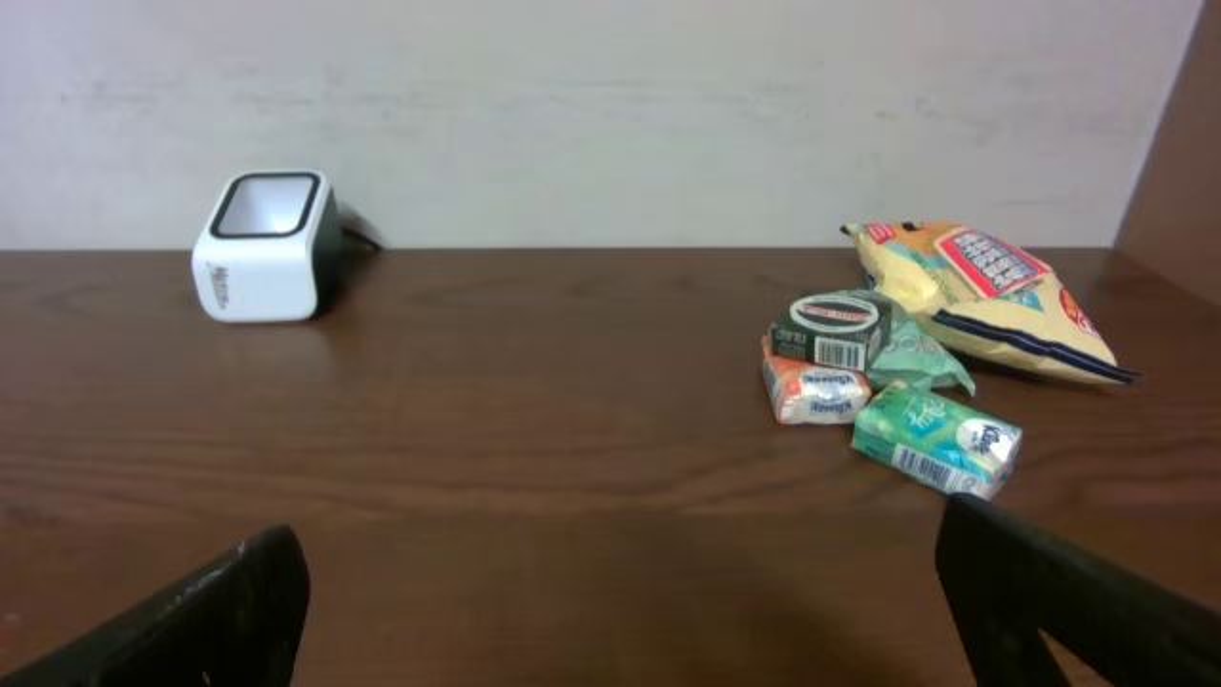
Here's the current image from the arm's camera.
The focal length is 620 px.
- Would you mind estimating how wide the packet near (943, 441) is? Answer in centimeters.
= 5.0
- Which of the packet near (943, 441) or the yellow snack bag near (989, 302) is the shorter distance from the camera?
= packet
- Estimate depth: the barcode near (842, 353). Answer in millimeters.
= 385
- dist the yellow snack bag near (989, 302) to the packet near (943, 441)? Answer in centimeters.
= 12.3
